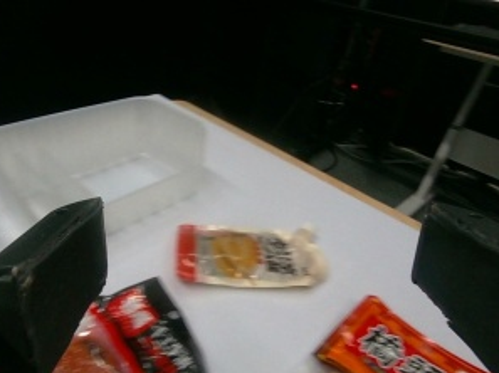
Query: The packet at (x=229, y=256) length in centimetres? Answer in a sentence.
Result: The object referred to as the packet at (x=229, y=256) is roughly 16.0 cm long.
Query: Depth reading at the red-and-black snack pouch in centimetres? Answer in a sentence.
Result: The estimated depth of the red-and-black snack pouch from the camera is 32.3 cm.
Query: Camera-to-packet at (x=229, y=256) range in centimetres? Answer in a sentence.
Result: The camera depth at the packet at (x=229, y=256) is 38.0 cm.
